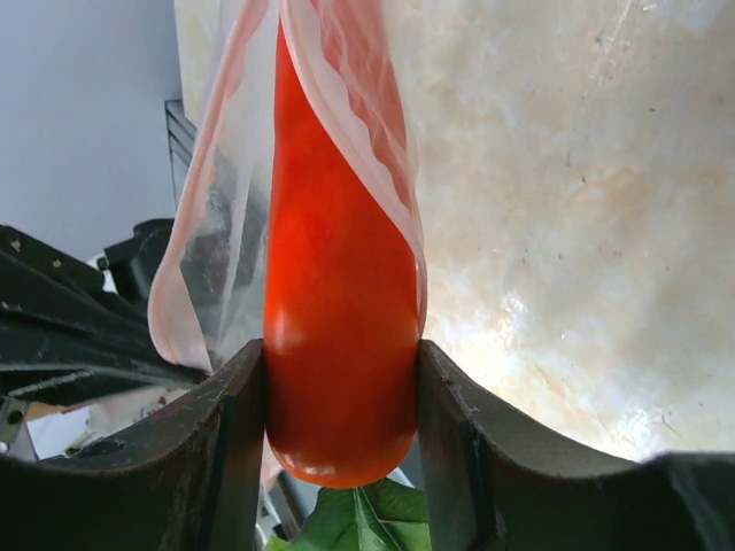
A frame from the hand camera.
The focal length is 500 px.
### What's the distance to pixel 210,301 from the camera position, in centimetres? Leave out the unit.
16.6

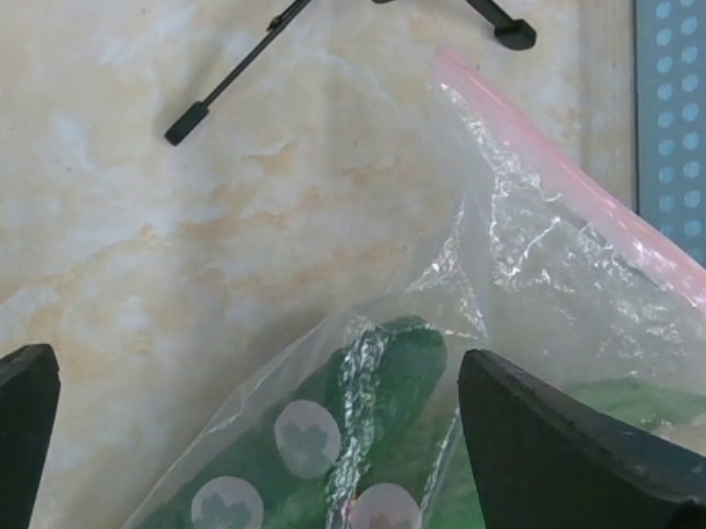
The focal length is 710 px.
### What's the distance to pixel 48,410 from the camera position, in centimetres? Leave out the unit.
13.3

